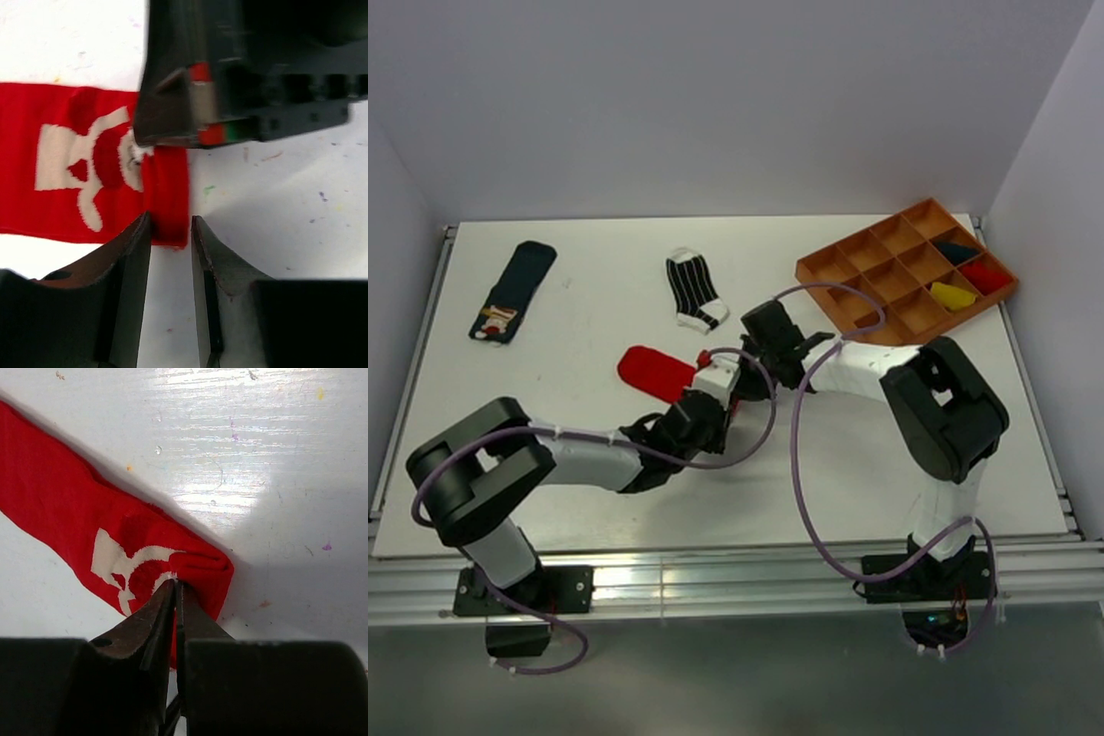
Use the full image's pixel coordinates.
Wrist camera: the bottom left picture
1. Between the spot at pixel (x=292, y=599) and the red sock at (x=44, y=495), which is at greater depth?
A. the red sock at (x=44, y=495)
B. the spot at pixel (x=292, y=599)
A
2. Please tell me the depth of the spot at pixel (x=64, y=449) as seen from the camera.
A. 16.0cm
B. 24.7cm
A
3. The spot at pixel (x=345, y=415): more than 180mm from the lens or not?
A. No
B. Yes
A
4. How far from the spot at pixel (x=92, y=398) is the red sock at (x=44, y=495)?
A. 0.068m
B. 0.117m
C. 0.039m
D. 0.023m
A
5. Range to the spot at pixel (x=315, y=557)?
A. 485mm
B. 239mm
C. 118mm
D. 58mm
C
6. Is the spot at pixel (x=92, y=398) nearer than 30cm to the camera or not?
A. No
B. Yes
B
